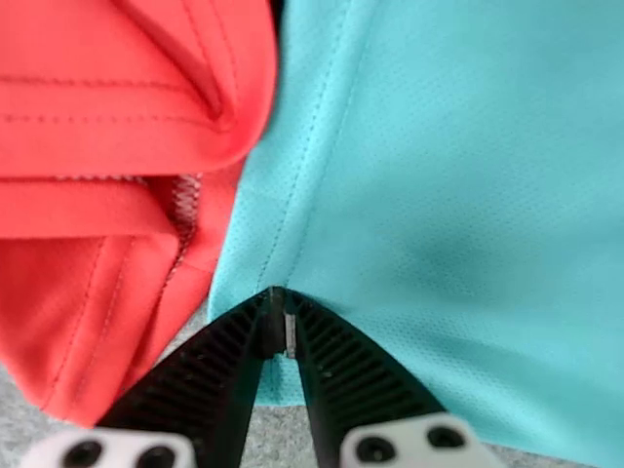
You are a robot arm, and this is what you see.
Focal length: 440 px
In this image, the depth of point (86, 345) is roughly 11 centimeters.
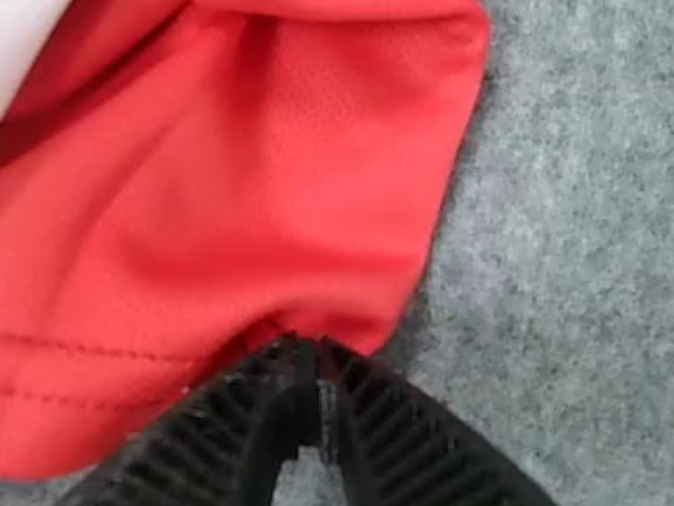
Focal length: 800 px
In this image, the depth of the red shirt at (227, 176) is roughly 14 centimeters.
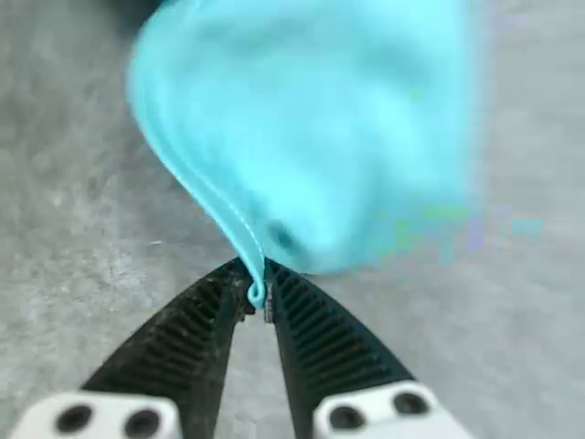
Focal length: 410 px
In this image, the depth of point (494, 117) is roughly 23 centimeters.
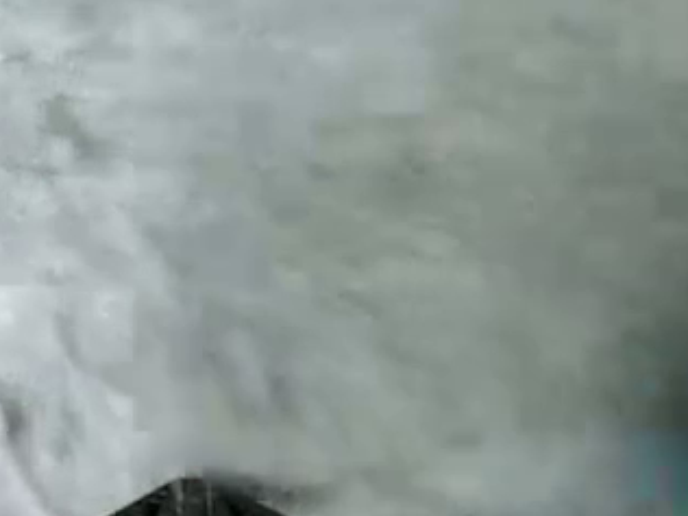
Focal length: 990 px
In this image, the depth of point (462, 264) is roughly 11 centimeters.
